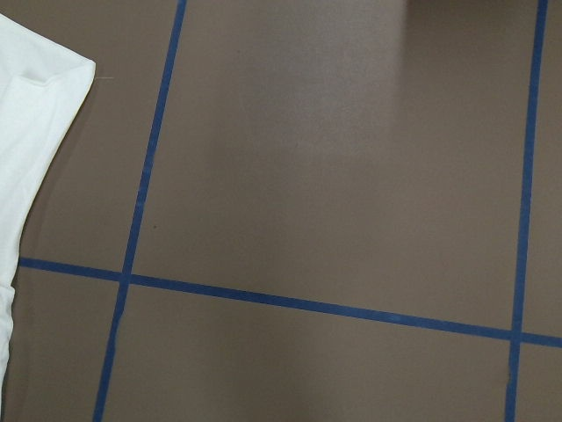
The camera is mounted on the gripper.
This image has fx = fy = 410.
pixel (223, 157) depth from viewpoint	439 millimeters
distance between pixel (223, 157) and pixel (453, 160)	245 millimeters
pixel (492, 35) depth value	448 millimeters
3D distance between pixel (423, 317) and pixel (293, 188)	186 millimeters
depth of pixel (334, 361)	406 millimeters
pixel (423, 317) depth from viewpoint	409 millimeters
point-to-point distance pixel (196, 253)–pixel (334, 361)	178 millimeters
